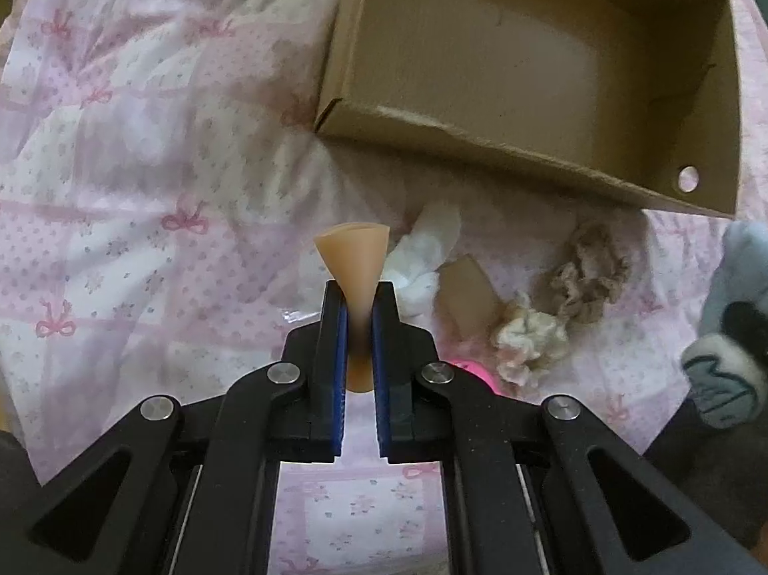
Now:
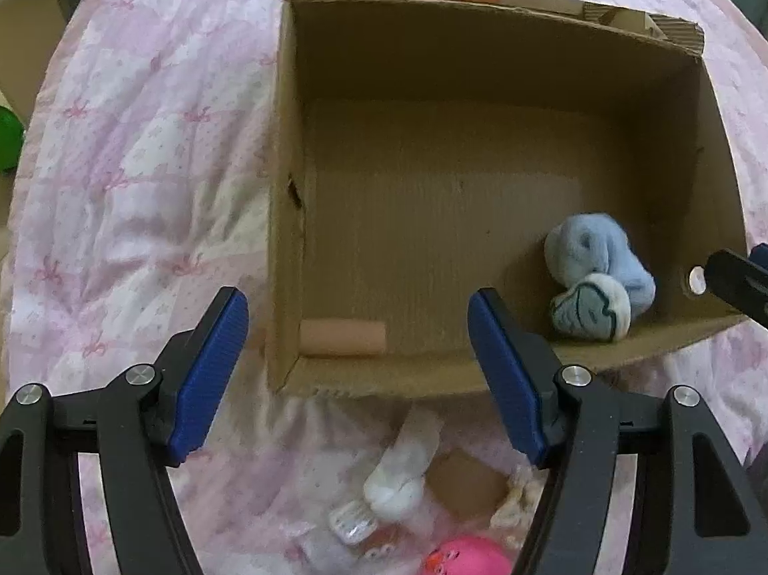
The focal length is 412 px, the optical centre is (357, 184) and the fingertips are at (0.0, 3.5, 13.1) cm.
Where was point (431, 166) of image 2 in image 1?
out of view
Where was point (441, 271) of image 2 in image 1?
[470, 82]
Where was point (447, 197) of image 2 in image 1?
[486, 23]
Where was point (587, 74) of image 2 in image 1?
out of view
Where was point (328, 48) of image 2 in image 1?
out of view
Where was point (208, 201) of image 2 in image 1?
out of view
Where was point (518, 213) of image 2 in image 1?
[542, 58]
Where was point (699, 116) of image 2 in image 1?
[716, 37]
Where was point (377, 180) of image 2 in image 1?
out of view
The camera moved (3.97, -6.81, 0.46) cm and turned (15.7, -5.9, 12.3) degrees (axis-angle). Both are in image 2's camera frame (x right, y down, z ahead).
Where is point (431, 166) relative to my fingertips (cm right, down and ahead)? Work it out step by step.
Match in image 1: out of view, so can't triangulate
Estimated depth ≈ 27.7 cm
Right of the camera = (x - centre x) × depth / focal length = (431 - 357) × 27.7 / 412 = 5.0 cm
Down from the camera = (y - centre y) × depth / focal length = (166 - 184) × 27.7 / 412 = -1.2 cm
Offset = (right, down, depth) - fingertips = (5.0, -1.2, 27.7) - (0.0, 3.5, 13.1) = (5.0, -4.7, 14.6) cm
If I closed now, would that point be between the fingertips? no
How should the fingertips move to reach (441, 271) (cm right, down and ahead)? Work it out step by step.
Match in image 1: (470, 82)
Lens distortion: too large to triangulate
Estimated depth ≈ 25.5 cm
Right of the camera ≈ 5.4 cm
Down from the camera ≈ 5.6 cm
Offset = (right, down, depth) - fingertips = (5.4, 5.6, 25.5) - (0.0, 3.5, 13.1) = (5.4, 2.1, 12.4) cm
If I closed now, would that point be between the fingertips? no
